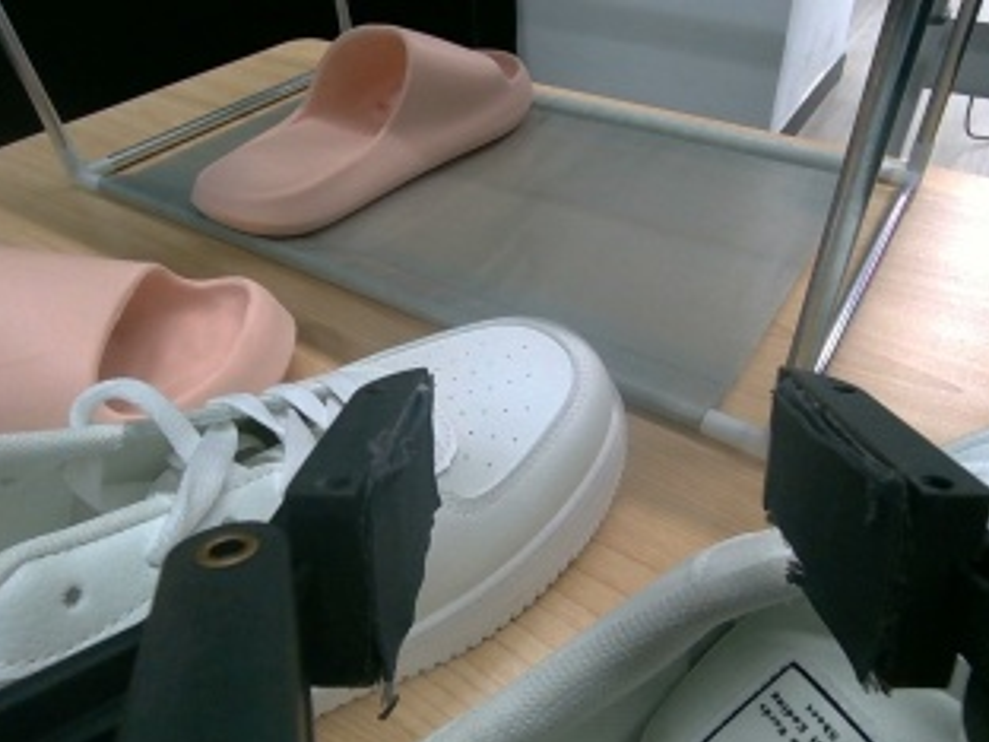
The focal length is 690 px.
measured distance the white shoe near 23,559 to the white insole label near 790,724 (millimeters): 150
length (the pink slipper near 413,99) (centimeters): 21.1
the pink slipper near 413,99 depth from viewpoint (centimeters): 41.5
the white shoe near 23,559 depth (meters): 0.124
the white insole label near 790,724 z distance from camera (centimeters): 14.0
